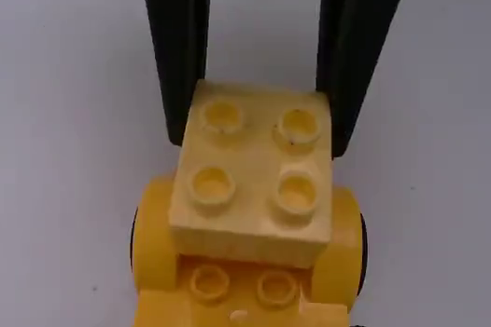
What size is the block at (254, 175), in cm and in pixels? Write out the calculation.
Physical size ≈ 4.0 cm
Endpoints: (245, 260), (265, 89)
Apparent size = sqrt((265 - 245)^2 + (260 - 89)^2) = 172 px
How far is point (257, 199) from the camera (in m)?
0.074
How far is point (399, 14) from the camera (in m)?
0.205
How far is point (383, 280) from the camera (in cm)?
11.6
